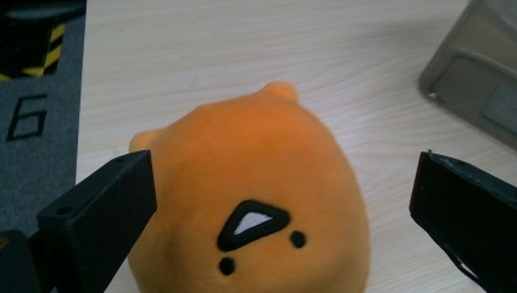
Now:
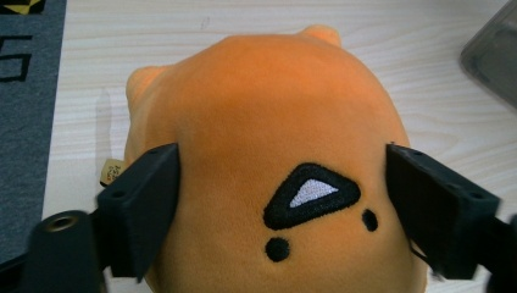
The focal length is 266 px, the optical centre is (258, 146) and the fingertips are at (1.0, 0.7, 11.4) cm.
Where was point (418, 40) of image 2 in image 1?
[380, 73]
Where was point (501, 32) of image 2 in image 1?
[455, 57]
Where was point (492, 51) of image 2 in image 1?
[446, 76]
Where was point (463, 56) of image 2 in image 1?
[421, 83]
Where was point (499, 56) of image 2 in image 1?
[453, 79]
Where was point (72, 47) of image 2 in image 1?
[87, 116]
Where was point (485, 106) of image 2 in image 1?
[444, 125]
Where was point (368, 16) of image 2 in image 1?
[334, 57]
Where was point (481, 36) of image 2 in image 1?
[432, 63]
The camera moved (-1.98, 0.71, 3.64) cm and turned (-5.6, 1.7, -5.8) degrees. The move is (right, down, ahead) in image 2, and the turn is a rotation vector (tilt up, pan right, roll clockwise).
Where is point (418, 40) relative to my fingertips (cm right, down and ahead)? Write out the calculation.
Same point in image 1: (380, 73)
Lens distortion: small
Corrected for the turn = (380, 73) rotated by (5.6, -1.7, 5.8) degrees = (382, 58)
Disparity in x = 382 − 418 = -36 px
Pixels from centre = 382 − 258 = 124 px
Depth = (focal length × move right − pixels from centre × move ahead) ÷ disparity = (266 × (-1.98) − 124 × 3.64) ÷ (-36) = (-526.68 − 451.36) ÷ (-36) = -978.04 ÷ (-36) = 27.2 cm
Right of the camera ≈ 16.6 cm
Down from the camera ≈ -11.0 cm
Offset = (right, down, depth) − fingertips = (16.6, -11.0, 27.2) − (1.0, 0.7, 11.4) = (15.6, -11.7, 15.8) cm
Between the fingers? no
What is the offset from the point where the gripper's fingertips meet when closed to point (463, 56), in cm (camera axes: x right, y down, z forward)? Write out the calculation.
Same point in image 1: (421, 83)
Lens distortion: small
Corrected for the turn = (421, 83) rotated by (5.6, -1.7, 5.8) degrees = (421, 73)
Disparity in x = 421 − 463 = -42 px
Pixels from centre = 421 − 258 = 163 px
Depth = (focal length × move right − pixels from centre × move ahead) ÷ disparity = (266 × (-1.98) − 163 × 3.64) ÷ (-42) = (-526.68 − 593.32) ÷ (-42) = -1120 ÷ (-42) = 26.7 cm
Right of the camera ≈ 20.9 cm
Down from the camera ≈ -9.2 cm
Offset = (right, down, depth) − fingertips = (20.9, -9.2, 26.7) − (1.0, 0.7, 11.4) = (19.9, -9.9, 15.3) cm
Between the fingers? no
